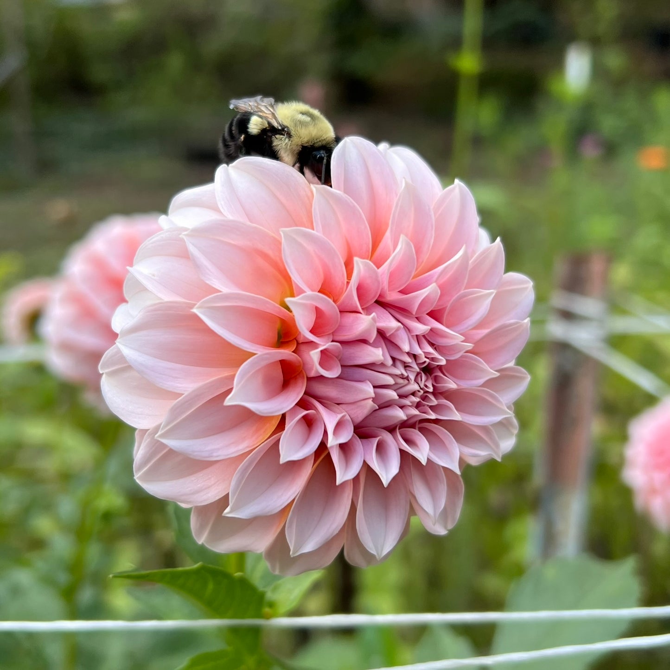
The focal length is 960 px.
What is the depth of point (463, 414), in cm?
19.1
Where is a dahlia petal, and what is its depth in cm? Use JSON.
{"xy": [175, 347], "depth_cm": 18.0}
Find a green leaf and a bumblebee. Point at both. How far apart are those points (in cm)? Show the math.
Green leaf: pixel (213, 596), depth: about 19.6 cm
Bumblebee: pixel (281, 135), depth: about 21.7 cm
Gap across the image: about 9.9 cm
Depth gap = 21.7 - 19.6 = 2.1 cm
Total distance = sqrt(gap across the image^2 + depth gap^2) = sqrt(9.9^2 + 2.1^2) = 10.1 cm
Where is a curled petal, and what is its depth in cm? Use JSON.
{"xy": [266, 481], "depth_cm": 17.9}
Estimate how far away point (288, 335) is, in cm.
19.2
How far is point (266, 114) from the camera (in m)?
0.216
